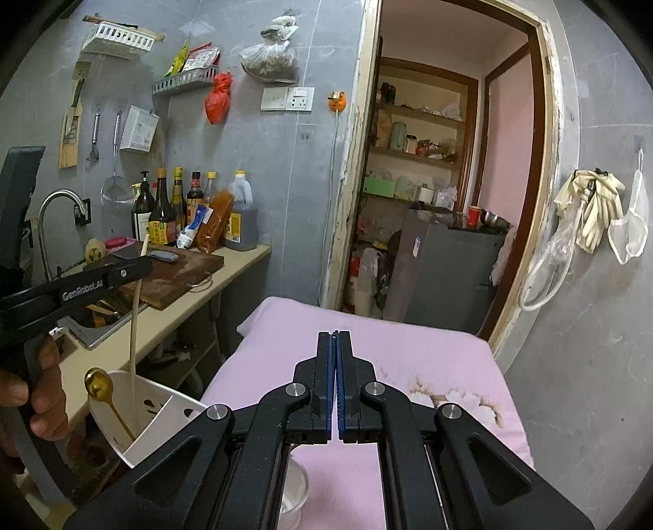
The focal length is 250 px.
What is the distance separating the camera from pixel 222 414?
62mm

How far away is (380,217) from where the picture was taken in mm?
1936

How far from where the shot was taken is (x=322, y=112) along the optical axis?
64.4 centimetres

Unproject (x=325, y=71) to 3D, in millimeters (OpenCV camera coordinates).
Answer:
(-8, -631, 587)

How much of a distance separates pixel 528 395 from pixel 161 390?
1071mm

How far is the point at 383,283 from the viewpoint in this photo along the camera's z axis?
1798mm

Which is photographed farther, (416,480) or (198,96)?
(198,96)

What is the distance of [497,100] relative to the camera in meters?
1.101

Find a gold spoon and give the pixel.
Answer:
[102, 391]

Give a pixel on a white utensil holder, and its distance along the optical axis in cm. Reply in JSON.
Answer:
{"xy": [176, 416], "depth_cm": 15.7}

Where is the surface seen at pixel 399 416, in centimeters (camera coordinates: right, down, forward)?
(2.1, 4.1, 6.2)

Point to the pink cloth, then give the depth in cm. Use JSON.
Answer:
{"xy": [367, 334], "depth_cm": 45.3}

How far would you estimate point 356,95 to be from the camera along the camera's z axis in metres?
0.614

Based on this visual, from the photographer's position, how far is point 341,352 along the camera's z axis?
101 millimetres

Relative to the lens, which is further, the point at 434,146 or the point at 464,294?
the point at 434,146

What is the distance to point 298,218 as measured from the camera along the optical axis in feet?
2.580

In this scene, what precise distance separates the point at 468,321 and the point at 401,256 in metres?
0.558

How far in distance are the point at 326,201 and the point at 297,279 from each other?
0.944 feet

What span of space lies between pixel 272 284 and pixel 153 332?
54.8 cm

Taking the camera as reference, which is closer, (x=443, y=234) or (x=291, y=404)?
(x=291, y=404)
